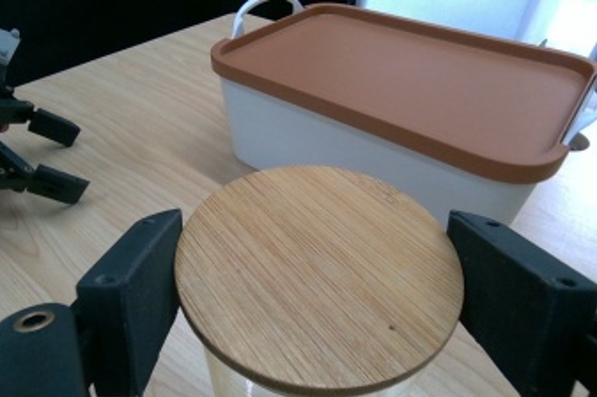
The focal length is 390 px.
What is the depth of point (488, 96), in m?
0.260
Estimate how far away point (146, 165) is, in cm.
35.8
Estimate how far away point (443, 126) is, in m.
0.230
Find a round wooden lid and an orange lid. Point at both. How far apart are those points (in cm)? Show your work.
Round wooden lid: at (319, 275), depth ≈ 7.5 cm
Orange lid: at (472, 96), depth ≈ 26.1 cm
Gap in the image plane ≈ 15.4 cm
Depth gap = 26.1 - 7.5 = 18.6 cm
Distance = sqrt(gap in the image plane^2 + depth gap^2) = sqrt(15.4^2 + 18.6^2) = 24.1 cm
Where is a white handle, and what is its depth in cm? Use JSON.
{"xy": [240, 20], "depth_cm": 32.2}
